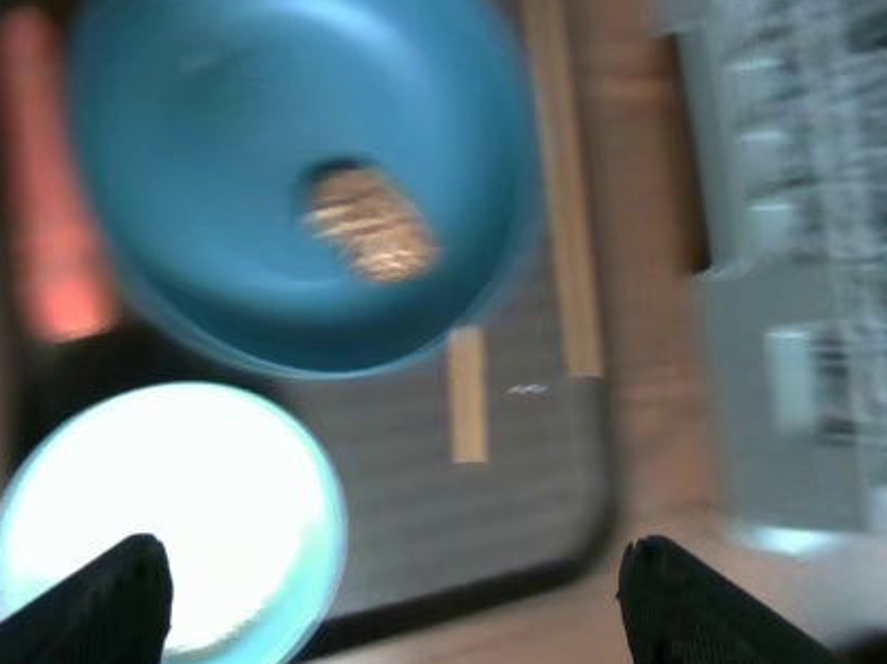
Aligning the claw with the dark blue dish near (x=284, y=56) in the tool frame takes 5.6 cm left and 4.1 cm up.
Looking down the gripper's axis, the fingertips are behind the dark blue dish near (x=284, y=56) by 28.0 cm.
